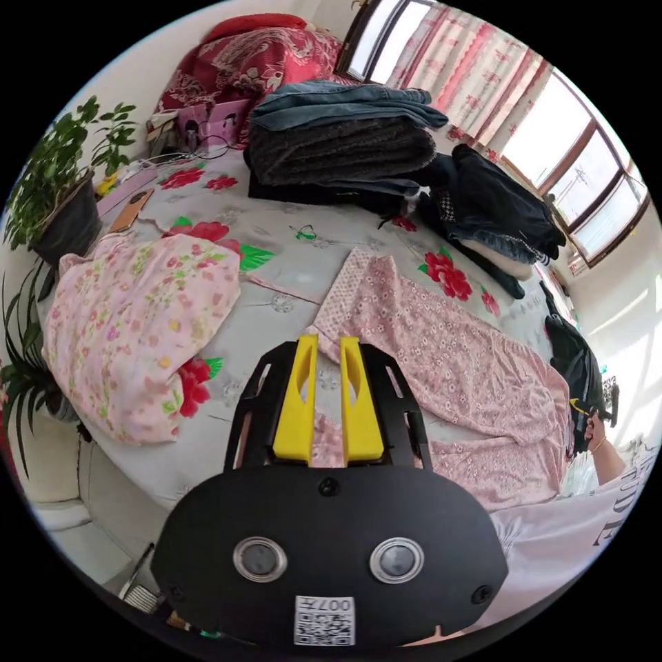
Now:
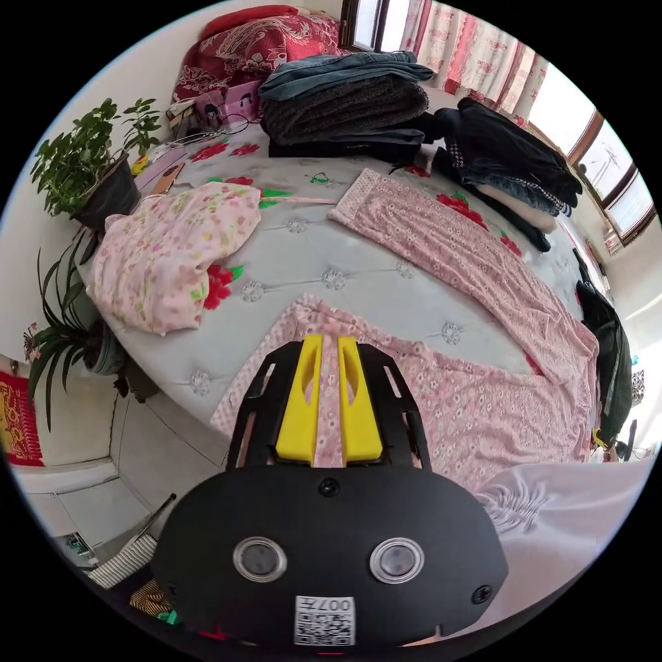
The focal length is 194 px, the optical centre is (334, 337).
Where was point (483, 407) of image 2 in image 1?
[470, 474]
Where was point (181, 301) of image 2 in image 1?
[153, 417]
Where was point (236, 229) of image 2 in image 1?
[211, 311]
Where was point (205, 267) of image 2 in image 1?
[175, 370]
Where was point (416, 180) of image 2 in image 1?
[405, 236]
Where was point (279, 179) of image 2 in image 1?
[260, 231]
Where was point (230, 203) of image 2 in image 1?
[203, 274]
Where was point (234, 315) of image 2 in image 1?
[219, 425]
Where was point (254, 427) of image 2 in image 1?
on the gripper
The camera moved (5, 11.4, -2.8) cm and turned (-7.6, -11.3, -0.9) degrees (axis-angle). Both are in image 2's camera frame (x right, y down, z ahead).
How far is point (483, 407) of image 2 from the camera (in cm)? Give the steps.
Same point in image 1: (470, 474)
Lens distortion: too large to triangulate
Depth by eye ≈ 25.5 cm
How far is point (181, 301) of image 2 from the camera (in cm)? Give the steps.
Same point in image 1: (153, 417)
Lens distortion: too large to triangulate
Depth by eye ≈ 22.4 cm
